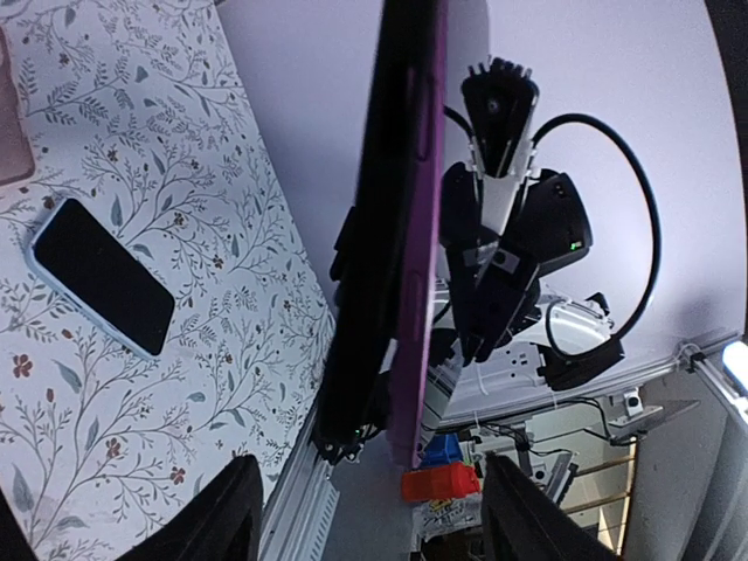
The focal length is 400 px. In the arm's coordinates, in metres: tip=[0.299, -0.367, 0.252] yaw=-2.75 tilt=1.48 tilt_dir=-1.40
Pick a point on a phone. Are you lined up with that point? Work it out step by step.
Phone: at (74, 254)
Where the gripper would land if lowered straight down: (3, 473)
Error right in the picture ≈ -0.044 m, after correcting for the viewing angle (in raw pixels, the point is right of the landing spot)
Error up in the picture ≈ 0.162 m
Picture right, in the arm's axes = (cos(yaw), sin(yaw)) = (cos(-2.75), sin(-2.75)) = (-0.924, -0.382)
Picture up, in the arm's axes = (-sin(yaw), cos(yaw)) = (0.382, -0.924)
Move = error right × picture right + error up × picture up = -0.044 × (-0.924, -0.382) + 0.162 × (0.382, -0.924) = (0.103, -0.133) m
New position = tip + move = (0.299, -0.367) + (0.103, -0.133) = (0.402, -0.500) m
Length of the move = √(0.103² + (-0.133)²) = 0.168 m
Lined up (within 0.02 m)? 0.168 ≥ 0.02, so no
